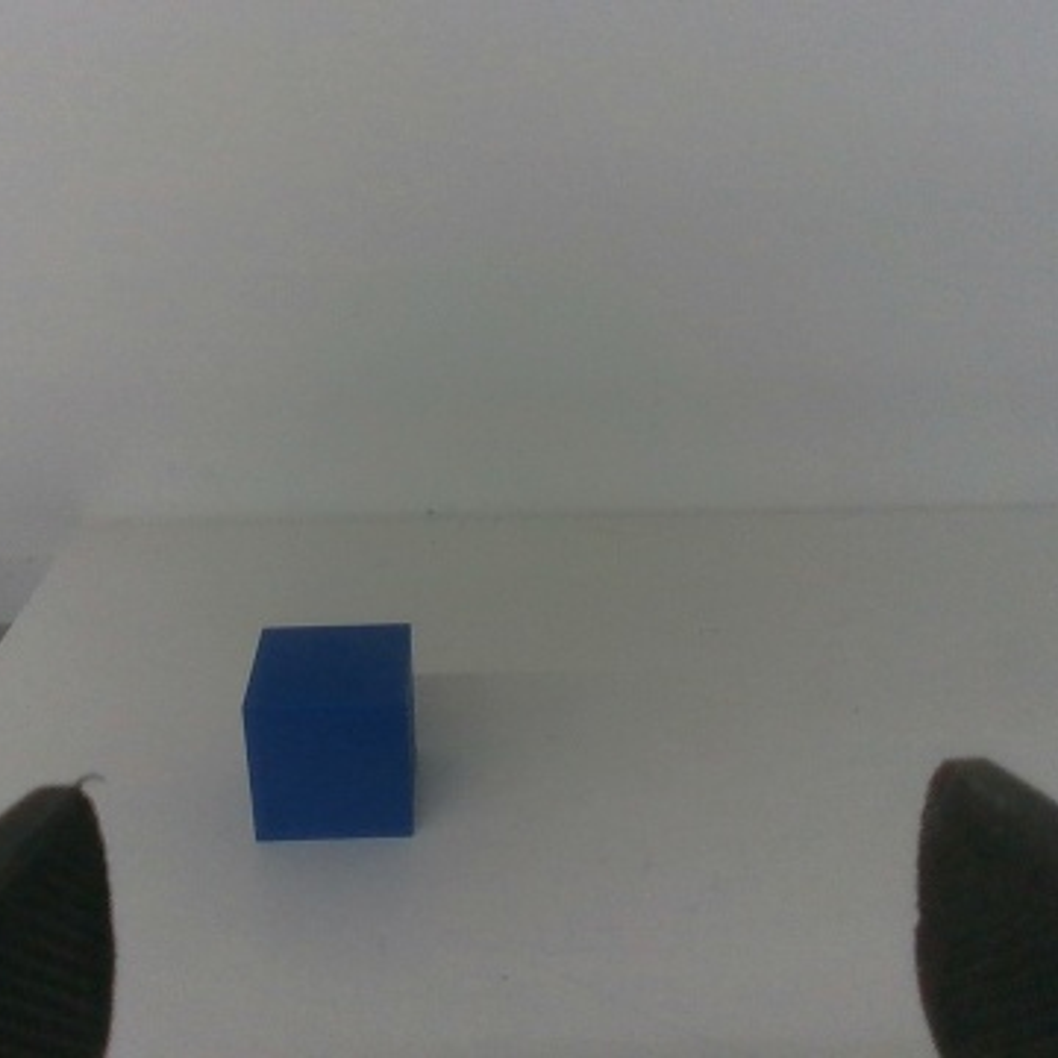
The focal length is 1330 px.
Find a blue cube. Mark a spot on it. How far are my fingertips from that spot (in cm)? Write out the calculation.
Where the fingertips would meet: pixel (513, 876), depth ≈ 11.9 cm
Blue cube: pixel (330, 730), depth ≈ 40.6 cm
Ahead = object depth − fingertip depth = 40.6 − 11.9 = 28.7 cm
Right of the fingertips ≈ -4.6 cm
Down from the fingertips ≈ 3.0 cm
Straight-line distance = √(ahead² + right² + down²) = √(28.7² + (-4.6)² + 3.0²) = 29.2 cm
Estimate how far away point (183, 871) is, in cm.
41.7
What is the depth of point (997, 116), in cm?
56.6
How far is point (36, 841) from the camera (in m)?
0.103
